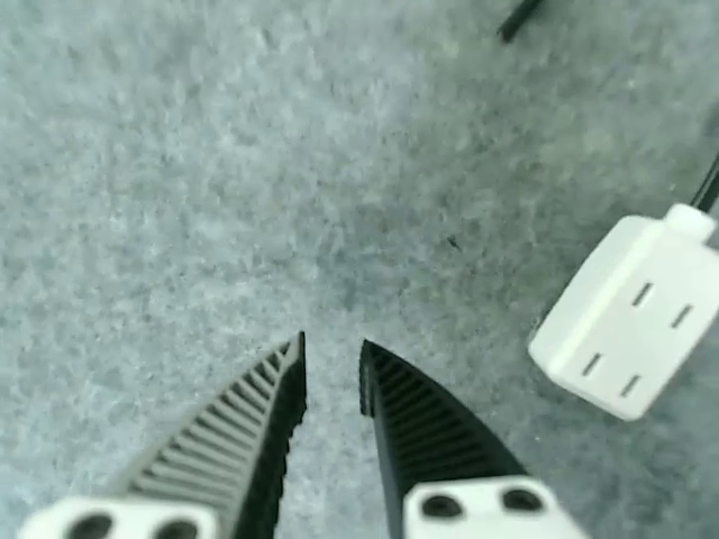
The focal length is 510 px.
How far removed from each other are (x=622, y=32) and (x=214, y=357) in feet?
0.43

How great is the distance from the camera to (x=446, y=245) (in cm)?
13.1

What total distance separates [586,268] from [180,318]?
103 millimetres

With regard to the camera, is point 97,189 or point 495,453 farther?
point 97,189

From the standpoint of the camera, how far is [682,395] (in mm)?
136

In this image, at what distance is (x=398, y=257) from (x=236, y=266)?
4.2 centimetres

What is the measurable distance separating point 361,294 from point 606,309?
5.7cm

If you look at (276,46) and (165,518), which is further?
(276,46)

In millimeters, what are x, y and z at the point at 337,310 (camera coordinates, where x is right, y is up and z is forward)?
(-3, -12, 133)

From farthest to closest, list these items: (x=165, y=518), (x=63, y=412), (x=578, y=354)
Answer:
(x=63, y=412) > (x=578, y=354) > (x=165, y=518)

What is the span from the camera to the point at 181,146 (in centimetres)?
12.8

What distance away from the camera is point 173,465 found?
3.22 inches

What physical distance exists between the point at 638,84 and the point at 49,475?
18.4cm

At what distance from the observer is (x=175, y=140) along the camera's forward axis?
12.7 cm

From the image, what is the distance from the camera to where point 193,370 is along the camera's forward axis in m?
0.14

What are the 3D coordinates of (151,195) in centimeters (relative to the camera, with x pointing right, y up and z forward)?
(-5.0, 1.7, 13.0)

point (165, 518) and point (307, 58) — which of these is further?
point (307, 58)

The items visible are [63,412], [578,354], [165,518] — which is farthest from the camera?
[63,412]

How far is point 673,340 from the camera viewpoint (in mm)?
116

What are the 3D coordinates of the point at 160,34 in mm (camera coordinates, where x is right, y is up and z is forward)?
(-45, 55, 124)

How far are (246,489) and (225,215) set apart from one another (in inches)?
2.86

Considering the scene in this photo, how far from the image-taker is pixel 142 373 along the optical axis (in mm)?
136

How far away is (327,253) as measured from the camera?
0.430ft
